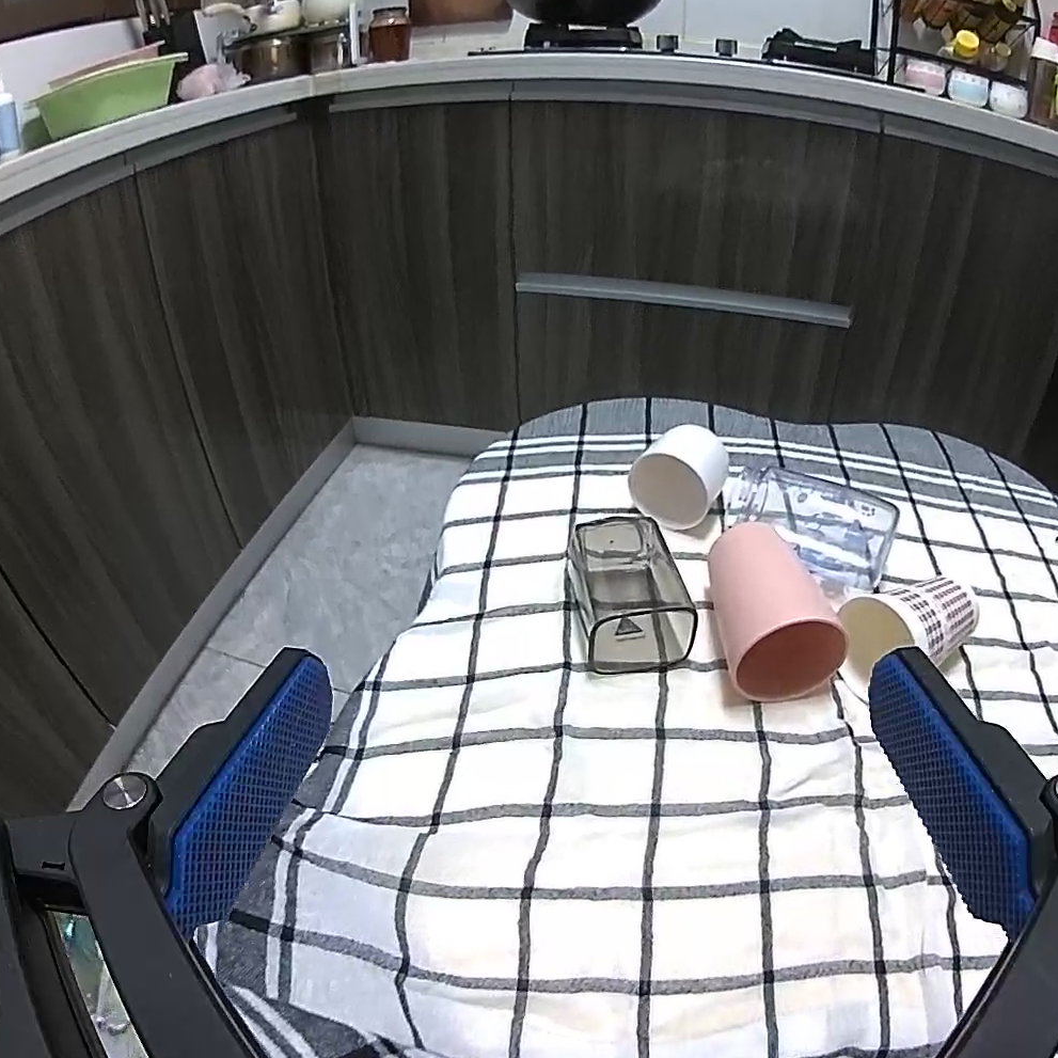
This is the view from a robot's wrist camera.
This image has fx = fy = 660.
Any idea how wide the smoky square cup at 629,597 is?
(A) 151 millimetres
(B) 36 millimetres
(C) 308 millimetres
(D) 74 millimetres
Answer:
(D)
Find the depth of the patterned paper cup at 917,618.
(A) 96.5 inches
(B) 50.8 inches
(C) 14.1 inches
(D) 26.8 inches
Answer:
(C)
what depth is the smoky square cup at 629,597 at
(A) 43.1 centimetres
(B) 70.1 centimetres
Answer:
(A)
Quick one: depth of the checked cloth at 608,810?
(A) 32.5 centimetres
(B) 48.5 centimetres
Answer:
(A)
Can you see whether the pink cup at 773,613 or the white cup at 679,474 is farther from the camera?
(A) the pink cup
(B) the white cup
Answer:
(B)
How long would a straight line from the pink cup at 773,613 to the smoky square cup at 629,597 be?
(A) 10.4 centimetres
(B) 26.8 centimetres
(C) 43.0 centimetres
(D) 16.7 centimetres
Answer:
(A)
